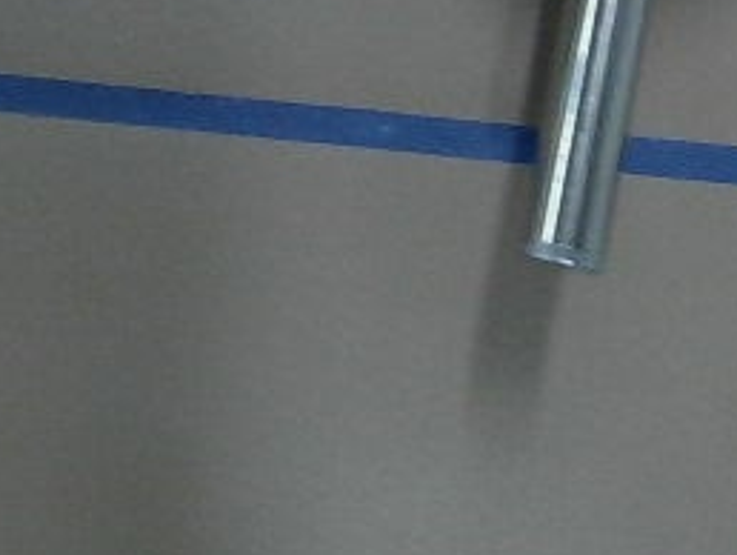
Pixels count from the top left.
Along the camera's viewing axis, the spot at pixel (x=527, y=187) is 34.3 cm out.
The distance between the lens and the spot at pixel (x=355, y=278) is 34.2 cm.
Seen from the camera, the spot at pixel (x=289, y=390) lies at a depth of 34.4 cm.
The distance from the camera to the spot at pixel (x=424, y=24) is 33.8 cm.
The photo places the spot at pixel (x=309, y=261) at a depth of 34.1 cm.
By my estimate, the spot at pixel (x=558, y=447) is 34.9 cm from the camera.
